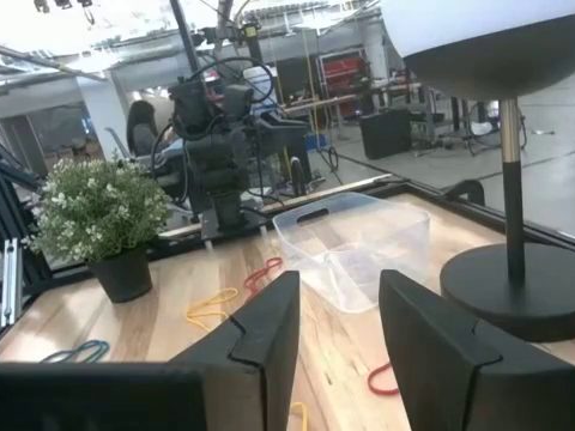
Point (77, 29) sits 3.89 m from the camera.
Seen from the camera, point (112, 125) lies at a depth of 4.19 m.
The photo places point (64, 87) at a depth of 3.99 m.
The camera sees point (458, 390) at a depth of 0.06 m.
